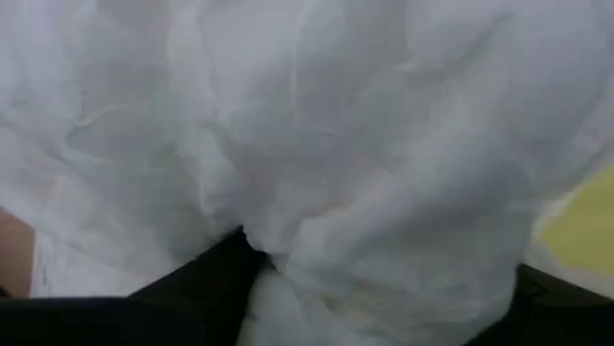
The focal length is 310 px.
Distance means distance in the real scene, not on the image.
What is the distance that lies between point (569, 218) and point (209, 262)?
137mm

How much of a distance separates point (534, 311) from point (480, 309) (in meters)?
0.02

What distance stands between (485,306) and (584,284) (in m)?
0.09

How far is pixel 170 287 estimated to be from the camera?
0.06 meters

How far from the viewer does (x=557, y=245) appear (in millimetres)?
125

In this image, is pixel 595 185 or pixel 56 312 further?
pixel 595 185

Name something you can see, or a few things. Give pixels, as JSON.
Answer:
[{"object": "white cloth", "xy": [335, 125]}]

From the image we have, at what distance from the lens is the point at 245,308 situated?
83 mm

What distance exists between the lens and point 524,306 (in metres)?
0.06

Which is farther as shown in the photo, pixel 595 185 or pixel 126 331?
pixel 595 185

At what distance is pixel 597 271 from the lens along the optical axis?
0.12 metres

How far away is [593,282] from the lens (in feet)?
0.41

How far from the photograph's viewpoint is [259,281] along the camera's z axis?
8.3cm

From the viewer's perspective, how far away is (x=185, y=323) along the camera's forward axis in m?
0.05

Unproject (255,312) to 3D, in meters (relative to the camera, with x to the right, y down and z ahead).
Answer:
(-0.014, 0.034, 0.078)

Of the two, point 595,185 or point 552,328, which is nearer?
point 552,328

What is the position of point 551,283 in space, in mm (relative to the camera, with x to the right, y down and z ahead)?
(49, 22, 63)
